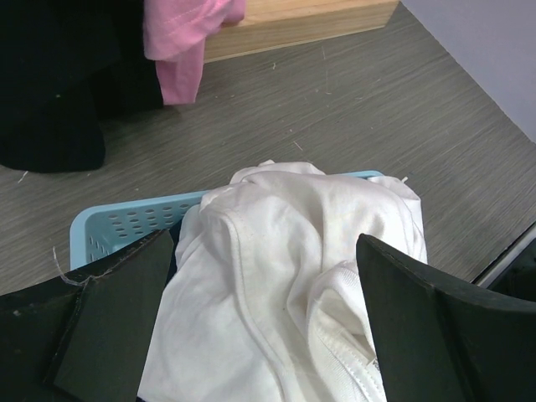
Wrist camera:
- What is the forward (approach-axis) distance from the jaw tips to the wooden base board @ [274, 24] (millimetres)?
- 394 millimetres or so.
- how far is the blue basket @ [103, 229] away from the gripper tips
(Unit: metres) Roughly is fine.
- Around 0.20 metres to the blue basket @ [103, 229].
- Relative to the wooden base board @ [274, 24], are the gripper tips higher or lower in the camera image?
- The gripper tips are lower in the camera image.
